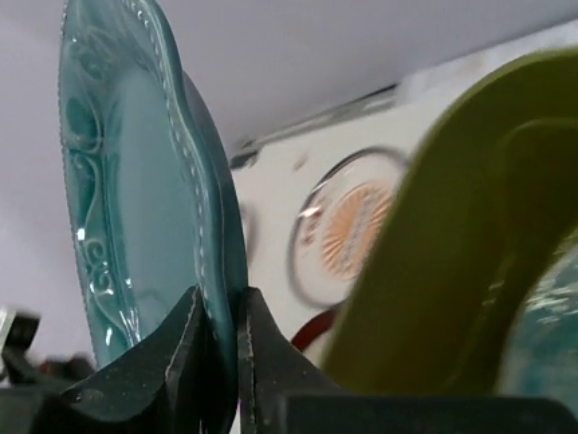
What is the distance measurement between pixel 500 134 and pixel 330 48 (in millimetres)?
398

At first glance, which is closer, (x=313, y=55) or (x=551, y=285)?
(x=551, y=285)

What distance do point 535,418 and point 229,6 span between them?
697mm

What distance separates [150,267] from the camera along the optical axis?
225 mm

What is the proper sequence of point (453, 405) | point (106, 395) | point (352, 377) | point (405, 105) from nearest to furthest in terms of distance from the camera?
point (453, 405) → point (106, 395) → point (352, 377) → point (405, 105)

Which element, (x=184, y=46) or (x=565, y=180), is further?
(x=184, y=46)

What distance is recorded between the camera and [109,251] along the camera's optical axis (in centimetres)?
25.1

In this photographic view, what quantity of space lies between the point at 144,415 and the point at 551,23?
0.581 m

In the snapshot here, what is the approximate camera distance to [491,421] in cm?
3.4

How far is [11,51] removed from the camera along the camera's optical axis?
861mm

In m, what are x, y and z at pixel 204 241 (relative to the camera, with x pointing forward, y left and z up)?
(0.128, 0.021, -0.006)

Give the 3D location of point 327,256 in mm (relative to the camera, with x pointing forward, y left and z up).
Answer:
(641, -46, -48)

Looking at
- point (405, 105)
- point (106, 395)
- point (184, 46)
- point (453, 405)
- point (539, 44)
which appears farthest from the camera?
point (184, 46)

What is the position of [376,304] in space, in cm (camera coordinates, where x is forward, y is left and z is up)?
(33.0, -5.4, -5.5)

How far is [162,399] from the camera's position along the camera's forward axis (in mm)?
71

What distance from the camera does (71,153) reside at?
0.246 metres

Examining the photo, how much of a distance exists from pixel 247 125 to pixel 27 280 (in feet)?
1.561

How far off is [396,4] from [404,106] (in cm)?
12.6

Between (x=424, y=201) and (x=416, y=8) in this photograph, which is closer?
(x=424, y=201)

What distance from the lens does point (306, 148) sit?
812mm

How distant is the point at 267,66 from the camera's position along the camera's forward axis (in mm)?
768

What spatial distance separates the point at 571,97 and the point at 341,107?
0.510 m

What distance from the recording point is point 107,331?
0.250m
